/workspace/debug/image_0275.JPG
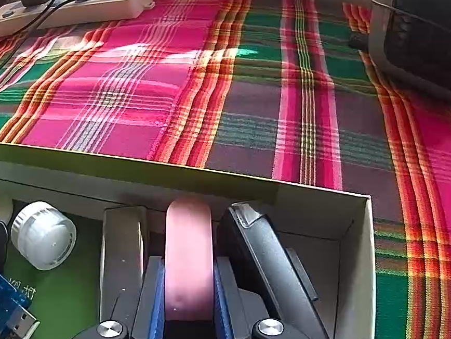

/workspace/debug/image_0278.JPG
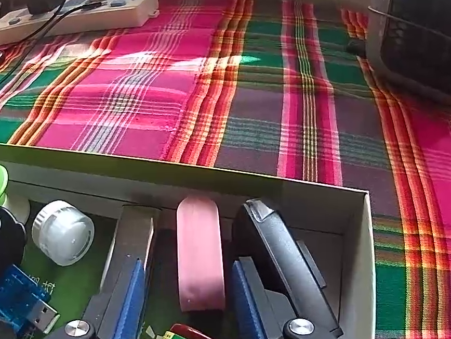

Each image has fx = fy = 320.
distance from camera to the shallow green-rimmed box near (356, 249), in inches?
4.7 in
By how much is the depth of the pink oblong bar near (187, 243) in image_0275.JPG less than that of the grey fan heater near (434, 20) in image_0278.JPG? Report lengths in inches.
1.8 in
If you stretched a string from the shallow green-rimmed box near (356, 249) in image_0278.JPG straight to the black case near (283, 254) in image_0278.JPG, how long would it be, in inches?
1.4 in
